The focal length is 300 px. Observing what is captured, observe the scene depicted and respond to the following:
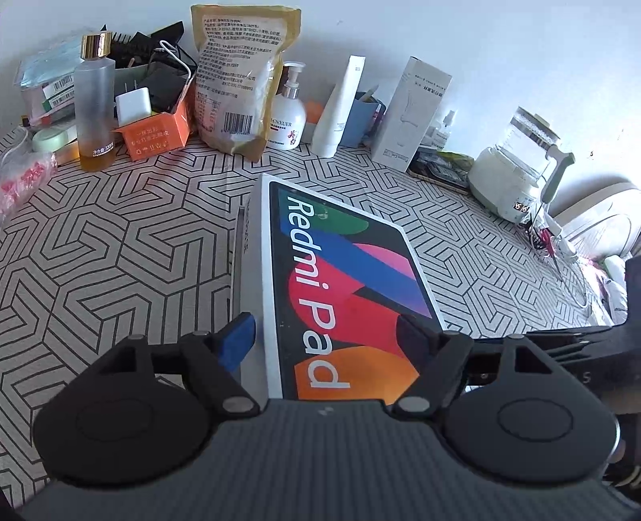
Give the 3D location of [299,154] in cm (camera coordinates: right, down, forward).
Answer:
(-4.1, -15.2, 47.0)

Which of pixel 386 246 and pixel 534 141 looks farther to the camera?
pixel 534 141

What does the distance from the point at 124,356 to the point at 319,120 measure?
1.487 feet

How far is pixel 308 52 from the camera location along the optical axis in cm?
45.5

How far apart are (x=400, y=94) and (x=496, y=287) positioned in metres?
0.350

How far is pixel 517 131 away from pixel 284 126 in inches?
18.17

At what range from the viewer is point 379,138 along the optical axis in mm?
518

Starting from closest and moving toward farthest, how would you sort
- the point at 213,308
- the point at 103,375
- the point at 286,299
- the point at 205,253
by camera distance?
the point at 103,375 → the point at 286,299 → the point at 213,308 → the point at 205,253

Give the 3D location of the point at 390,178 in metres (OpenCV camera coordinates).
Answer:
(0.117, -0.123, 0.510)

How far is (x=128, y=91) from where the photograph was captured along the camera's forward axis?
331mm

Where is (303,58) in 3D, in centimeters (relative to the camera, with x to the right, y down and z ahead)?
(-3.7, -34.3, 46.2)

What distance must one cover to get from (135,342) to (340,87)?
1.389ft

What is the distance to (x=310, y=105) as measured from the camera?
46.7 cm

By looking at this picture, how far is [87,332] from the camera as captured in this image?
17.5 cm

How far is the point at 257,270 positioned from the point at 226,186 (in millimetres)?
224

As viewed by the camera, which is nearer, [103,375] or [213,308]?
[103,375]

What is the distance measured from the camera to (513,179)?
50.1 centimetres

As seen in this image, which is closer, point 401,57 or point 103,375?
point 103,375

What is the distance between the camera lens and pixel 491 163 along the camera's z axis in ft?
1.743

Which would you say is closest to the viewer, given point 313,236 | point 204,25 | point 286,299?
point 286,299

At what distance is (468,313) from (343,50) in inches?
19.04

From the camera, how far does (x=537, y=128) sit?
45.0cm

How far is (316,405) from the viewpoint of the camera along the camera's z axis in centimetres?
6.2
